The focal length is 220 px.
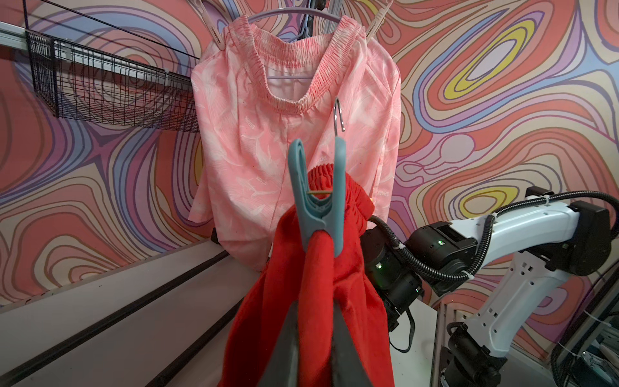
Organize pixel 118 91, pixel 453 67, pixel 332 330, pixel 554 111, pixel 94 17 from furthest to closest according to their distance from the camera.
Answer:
pixel 453 67
pixel 554 111
pixel 118 91
pixel 94 17
pixel 332 330

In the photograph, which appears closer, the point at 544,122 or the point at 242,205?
the point at 242,205

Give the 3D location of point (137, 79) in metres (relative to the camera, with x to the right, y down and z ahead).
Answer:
(-0.380, -0.228, 0.473)

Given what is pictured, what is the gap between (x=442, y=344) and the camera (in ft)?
1.945

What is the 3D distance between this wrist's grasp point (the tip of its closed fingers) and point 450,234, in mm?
313

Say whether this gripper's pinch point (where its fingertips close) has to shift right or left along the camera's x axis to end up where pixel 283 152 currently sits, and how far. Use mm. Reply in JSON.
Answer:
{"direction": "left", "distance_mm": 58}

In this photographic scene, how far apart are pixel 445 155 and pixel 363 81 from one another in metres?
0.458

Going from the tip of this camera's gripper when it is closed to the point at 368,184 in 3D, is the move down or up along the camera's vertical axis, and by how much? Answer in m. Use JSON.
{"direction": "up", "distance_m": 0.061}

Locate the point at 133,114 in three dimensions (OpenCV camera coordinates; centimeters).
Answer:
(-40.5, -16.4, 49.3)

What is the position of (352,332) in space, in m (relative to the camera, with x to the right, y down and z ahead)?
(0.017, 0.054, 0.089)

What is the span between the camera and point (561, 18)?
53.3 centimetres

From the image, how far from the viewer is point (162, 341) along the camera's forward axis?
42.4cm

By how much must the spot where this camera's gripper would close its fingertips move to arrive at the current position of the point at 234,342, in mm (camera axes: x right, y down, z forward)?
(-37, 18, 9)

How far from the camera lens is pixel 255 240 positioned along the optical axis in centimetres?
45.5

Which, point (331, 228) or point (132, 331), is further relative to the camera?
point (132, 331)

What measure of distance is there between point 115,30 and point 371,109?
1.720 feet

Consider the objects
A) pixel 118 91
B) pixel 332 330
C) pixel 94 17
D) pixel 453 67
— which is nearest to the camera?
pixel 332 330

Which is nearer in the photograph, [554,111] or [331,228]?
[331,228]

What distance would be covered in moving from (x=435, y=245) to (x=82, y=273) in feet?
2.478

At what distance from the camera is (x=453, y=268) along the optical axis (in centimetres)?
29.4

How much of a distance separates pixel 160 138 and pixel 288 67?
0.381 m

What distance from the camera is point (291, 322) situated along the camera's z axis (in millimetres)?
77

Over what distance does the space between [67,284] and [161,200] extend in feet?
0.821

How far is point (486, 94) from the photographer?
2.054 ft

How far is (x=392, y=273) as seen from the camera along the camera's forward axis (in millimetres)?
306

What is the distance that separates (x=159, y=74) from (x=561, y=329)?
3.945ft

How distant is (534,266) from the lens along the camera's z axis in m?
0.391
